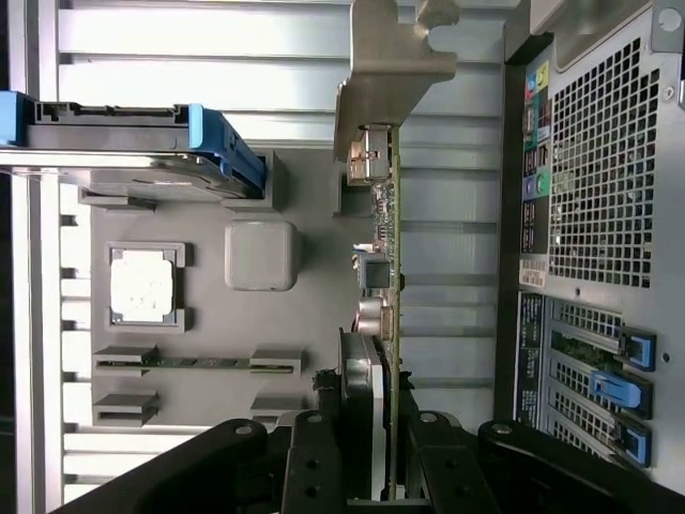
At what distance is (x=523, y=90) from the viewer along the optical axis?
0.29m

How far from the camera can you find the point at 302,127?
1.026 feet

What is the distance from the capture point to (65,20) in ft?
1.02

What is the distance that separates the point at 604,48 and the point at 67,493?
1.520ft

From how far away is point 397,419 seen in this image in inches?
4.69

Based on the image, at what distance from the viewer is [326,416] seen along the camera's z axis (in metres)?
0.11

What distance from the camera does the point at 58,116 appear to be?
16.1cm

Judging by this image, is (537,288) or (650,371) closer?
(650,371)

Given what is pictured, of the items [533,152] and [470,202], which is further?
[470,202]

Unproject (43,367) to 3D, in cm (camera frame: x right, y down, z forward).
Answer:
(-23.2, 8.2, 32.4)

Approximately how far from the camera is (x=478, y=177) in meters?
0.31

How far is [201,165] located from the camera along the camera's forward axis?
0.571 feet

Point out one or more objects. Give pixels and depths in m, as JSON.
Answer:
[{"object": "computer case", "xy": [599, 162], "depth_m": 0.212}]

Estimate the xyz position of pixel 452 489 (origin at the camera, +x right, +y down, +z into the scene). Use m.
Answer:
(0.020, 0.042, 0.076)

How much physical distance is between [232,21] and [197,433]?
12.20 inches

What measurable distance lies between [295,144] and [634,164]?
0.21 meters

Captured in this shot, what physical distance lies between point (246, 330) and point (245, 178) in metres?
0.13

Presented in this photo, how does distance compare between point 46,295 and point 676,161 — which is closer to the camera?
point 676,161
